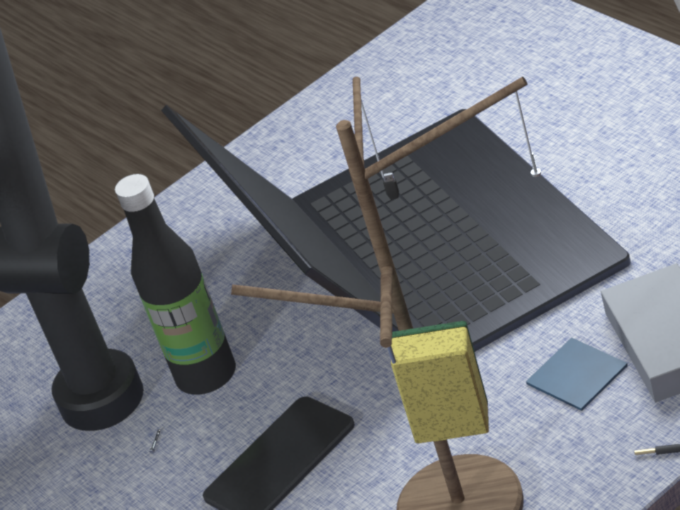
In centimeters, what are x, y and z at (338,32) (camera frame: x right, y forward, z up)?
(-0.2, 384.1, 39.2)

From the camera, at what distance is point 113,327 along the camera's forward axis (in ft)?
6.990

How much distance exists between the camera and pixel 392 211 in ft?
7.019

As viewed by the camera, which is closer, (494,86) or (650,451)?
(650,451)

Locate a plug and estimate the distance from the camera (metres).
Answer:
(660, 450), 1.827 metres

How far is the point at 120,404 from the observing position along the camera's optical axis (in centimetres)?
201.0

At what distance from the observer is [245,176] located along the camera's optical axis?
2.050 m

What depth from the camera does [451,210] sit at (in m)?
2.120

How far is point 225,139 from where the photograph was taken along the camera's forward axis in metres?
3.682

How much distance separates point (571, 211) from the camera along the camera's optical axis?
2.076 meters

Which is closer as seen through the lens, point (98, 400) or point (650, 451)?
point (650, 451)

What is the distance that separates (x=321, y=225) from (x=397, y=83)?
0.793ft

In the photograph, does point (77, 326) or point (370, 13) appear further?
point (370, 13)

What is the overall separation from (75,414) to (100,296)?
0.194 meters

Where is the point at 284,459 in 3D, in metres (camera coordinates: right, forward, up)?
(-0.049, 1.924, -0.180)

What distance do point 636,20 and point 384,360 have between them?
1781mm

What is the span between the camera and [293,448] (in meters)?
1.932

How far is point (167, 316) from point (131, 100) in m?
1.914
